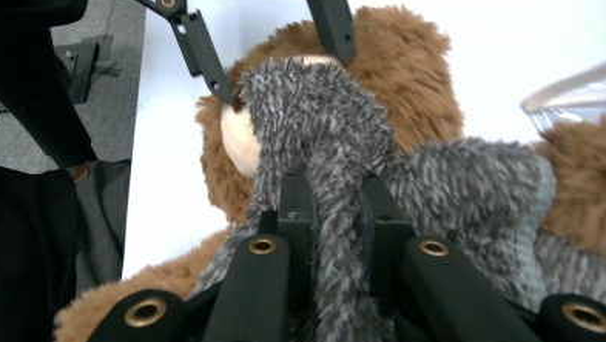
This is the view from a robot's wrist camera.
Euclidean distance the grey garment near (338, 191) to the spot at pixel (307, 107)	1.5 inches
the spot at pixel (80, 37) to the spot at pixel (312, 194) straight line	62.9 inches
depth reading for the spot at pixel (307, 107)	4.4 inches
